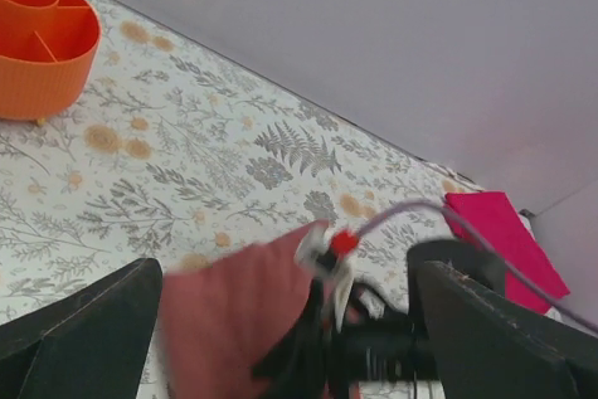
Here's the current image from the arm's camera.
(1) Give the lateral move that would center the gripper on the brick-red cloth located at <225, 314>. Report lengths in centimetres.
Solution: left: 6.8
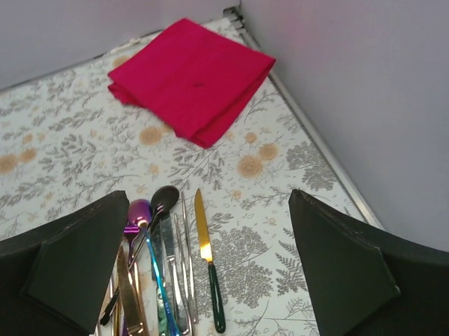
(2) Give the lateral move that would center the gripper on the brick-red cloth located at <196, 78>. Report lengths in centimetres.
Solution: left: 2.7
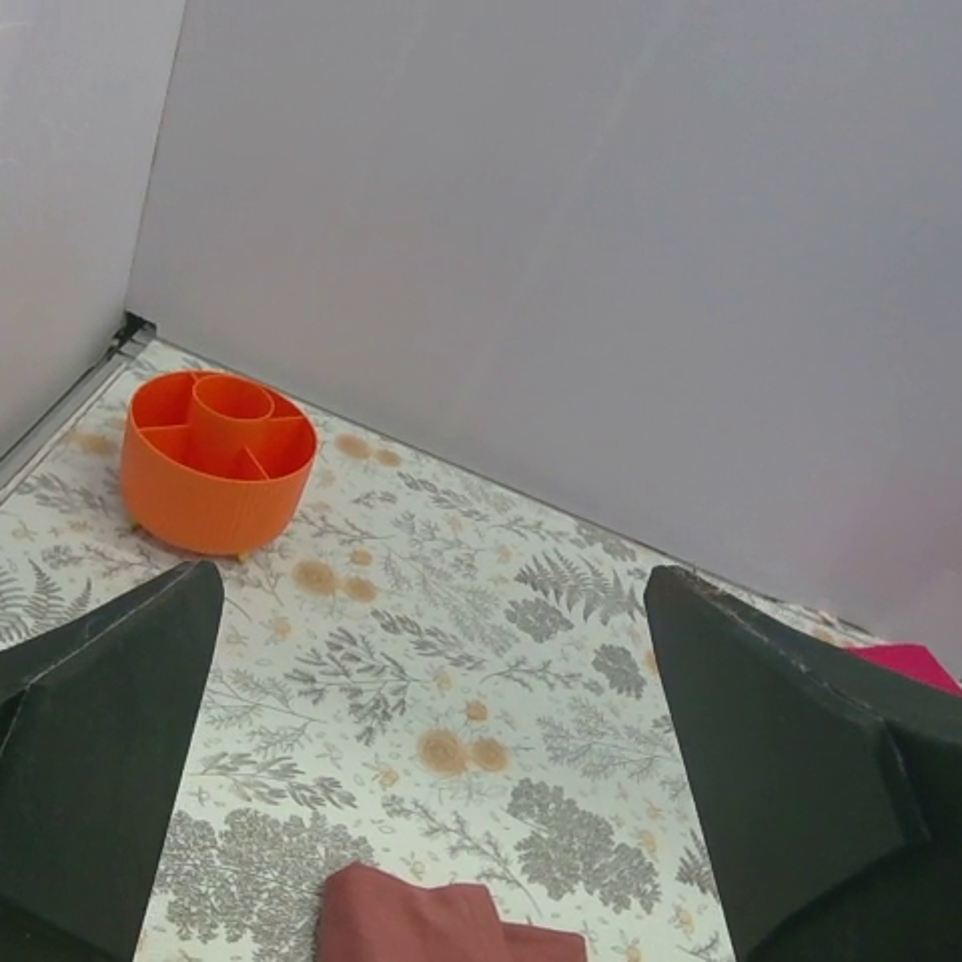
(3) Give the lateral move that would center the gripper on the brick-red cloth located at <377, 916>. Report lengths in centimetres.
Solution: left: 3.5
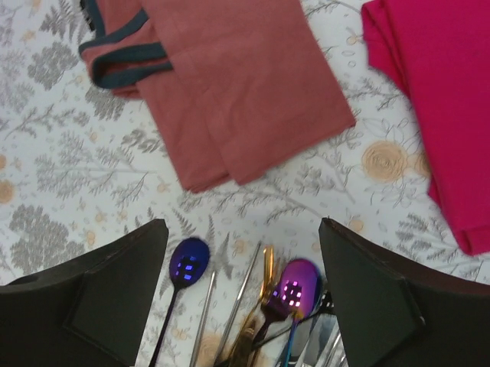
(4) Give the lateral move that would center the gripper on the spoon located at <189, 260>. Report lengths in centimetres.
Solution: left: 5.6
